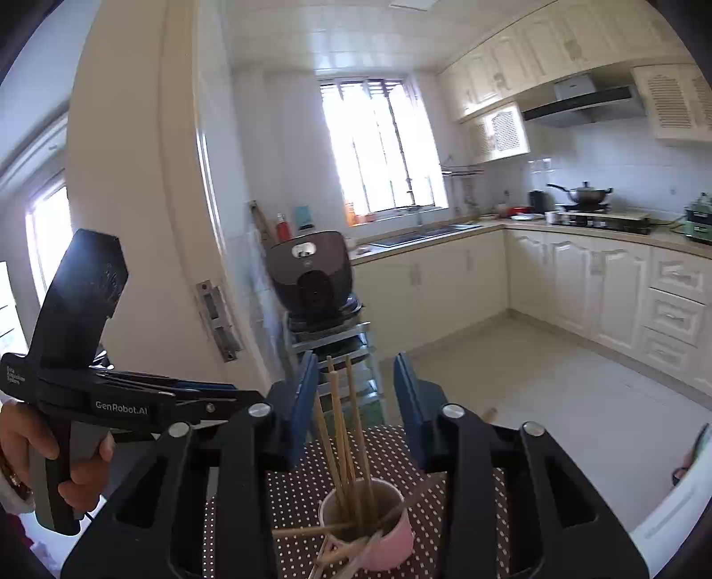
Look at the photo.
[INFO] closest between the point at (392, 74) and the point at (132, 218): point at (132, 218)
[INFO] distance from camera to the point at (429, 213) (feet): 7.1
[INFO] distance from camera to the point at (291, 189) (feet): 6.0
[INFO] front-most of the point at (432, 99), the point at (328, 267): point at (328, 267)
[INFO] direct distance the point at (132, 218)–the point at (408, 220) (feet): 6.6
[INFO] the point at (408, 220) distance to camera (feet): 6.9
